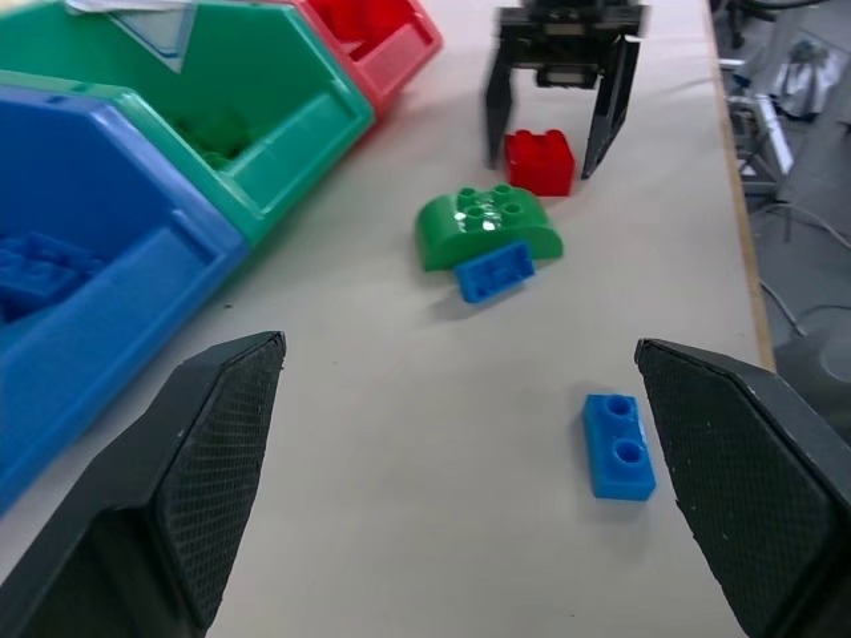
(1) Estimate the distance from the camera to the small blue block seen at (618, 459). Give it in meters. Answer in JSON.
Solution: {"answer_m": 0.150}
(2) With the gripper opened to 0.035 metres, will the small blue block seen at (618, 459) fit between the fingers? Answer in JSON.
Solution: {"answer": true}
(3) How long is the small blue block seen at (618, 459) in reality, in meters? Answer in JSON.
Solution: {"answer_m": 0.032}
